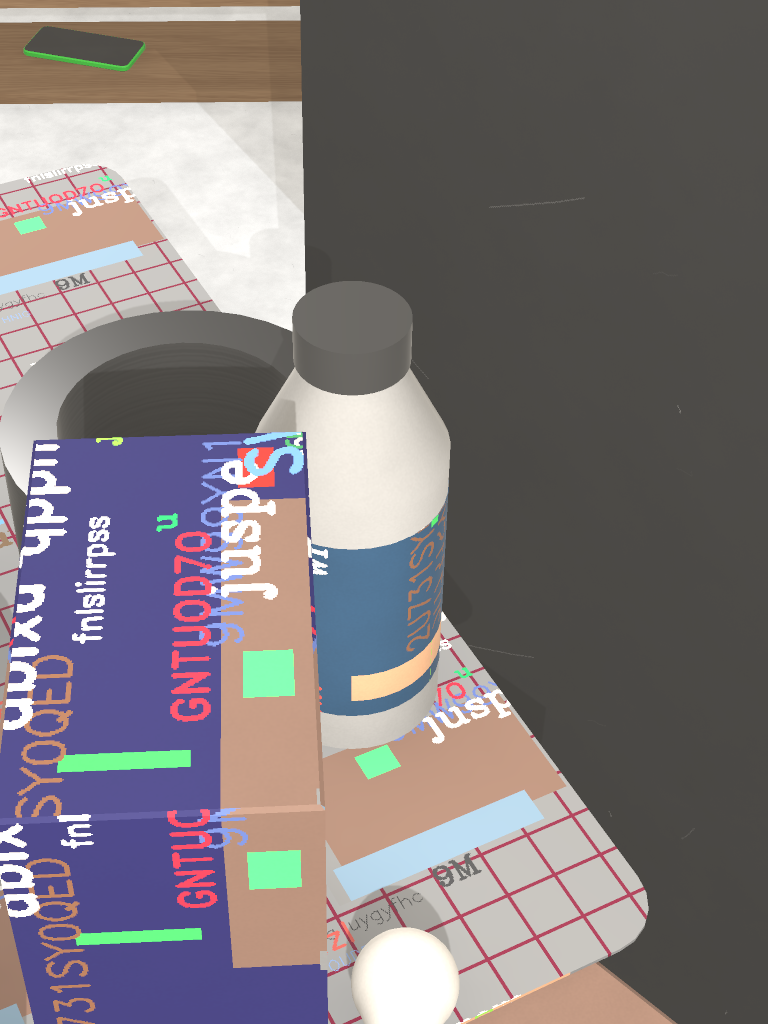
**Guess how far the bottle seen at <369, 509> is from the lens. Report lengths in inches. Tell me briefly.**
Estimated at 17.7 inches.

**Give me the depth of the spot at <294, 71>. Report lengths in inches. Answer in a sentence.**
The depth is 95.4 inches.

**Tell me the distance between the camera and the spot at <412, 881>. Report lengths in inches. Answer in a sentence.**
I'd say 18.9 inches.

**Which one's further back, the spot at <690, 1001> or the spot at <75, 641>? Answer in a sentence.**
The spot at <690, 1001> is the more distant one.

